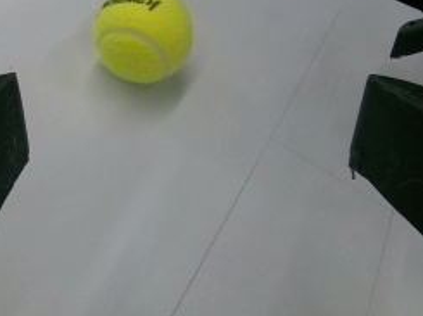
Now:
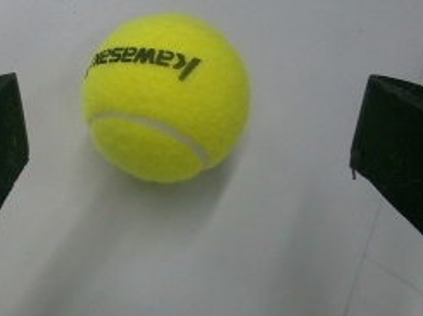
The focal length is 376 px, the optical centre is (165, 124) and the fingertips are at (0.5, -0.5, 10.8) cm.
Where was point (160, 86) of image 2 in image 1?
[138, 13]
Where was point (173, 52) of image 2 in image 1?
out of view
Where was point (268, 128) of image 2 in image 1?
[214, 66]
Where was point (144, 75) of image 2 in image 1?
[130, 8]
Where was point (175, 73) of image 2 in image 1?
[146, 7]
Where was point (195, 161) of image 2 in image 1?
[159, 60]
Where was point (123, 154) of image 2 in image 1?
[118, 54]
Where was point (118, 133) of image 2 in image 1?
[115, 41]
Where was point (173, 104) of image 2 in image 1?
[145, 22]
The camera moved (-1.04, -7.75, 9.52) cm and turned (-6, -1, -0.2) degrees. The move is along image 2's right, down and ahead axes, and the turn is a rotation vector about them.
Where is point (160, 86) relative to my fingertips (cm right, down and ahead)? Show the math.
In image 1: (138, 13)
Lens distortion: small
With the camera's turn undone = (138, 13) rotated by (6, 1, 0.2) degrees = (144, -31)
Parallax in y = -31 - 86 = -117 px
Pixels from centre = -31 - 124 = -155 px
Depth = (focal length * move down - pixels from centre * move ahead) / parallax = (376 * (-7.75) - (-155) * 9.52) / (-117) = (-2914 - (-1475.6)) / (-117) = -1438.4 / (-117) = 12.3 cm
Right of the camera = (x - centre x) * depth / focal length = (160 - 165) * 12.3 / 376 = -0.2 cm
Down from the camera = (y - centre y) * depth / focal length = (86 - 124) * 12.3 / 376 = -1.2 cm
From the fingertips = (right, down, depth) - fingertips = (-0.2, -1.2, 12.3) - (0.5, -0.5, 10.8) = (-0.7, -0.7, 1.5) cm
Would closing now pinch that exact spot? no
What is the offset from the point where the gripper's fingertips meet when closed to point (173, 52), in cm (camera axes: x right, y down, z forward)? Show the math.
In image 1: out of view, so can't triangulate
Depth by eye: about 12.4 cm
Right of the camera = (x - centre x) * depth / focal length = (173 - 165) * 12.4 / 376 = 0.3 cm
Down from the camera = (y - centre y) * depth / focal length = (52 - 124) * 12.4 / 376 = -2.4 cm
From the fingertips = (right, down, depth) - fingertips = (0.3, -2.4, 12.4) - (0.5, -0.5, 10.8) = (-0.2, -1.9, 1.6) cm
Would closing now pinch that exact spot? no
